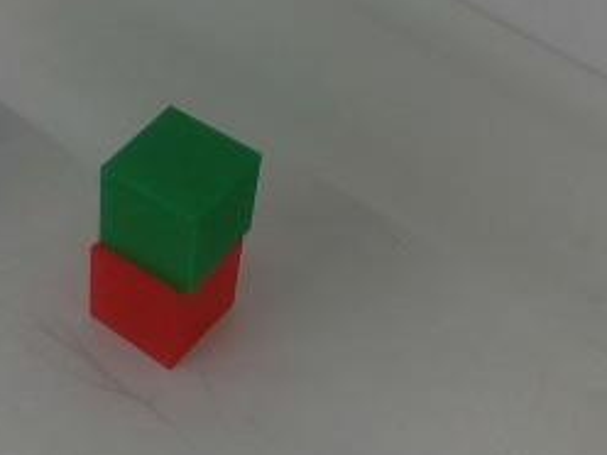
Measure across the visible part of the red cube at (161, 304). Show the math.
Physical span ≈ 6.5 cm
Opposite edges: (91, 306), (231, 304)
Span in the image = √((231 - 91)² + (306 - 304)²) = 140 px
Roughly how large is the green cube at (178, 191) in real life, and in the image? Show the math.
Physical span ≈ 6.7 cm
Opposite edges: (135, 264), (216, 129)
Span in the image = √((216 - 135)² + (264 - 129)²) = 157 px
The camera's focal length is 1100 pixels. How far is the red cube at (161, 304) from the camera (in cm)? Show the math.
Distance from the camera = focal length × physical span / span in the image = 1100 × 6.5 / 140 = 51.1 cm
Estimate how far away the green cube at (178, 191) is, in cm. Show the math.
Distance from the camera = focal length × physical span / span in the image = 1100 × 6.7 / 157 = 46.9 cm
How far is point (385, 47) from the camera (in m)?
0.700
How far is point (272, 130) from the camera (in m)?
0.631
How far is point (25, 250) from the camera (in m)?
0.547
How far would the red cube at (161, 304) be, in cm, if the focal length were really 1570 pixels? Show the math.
Distance from the camera = focal length × physical span / span in the image = 1570 × 6.5 / 140 = 72.9 cm
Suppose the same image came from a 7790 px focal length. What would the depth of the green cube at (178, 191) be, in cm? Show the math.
Distance from the camera = focal length × physical span / span in the image = 7790 × 6.7 / 157 = 332.4 cm
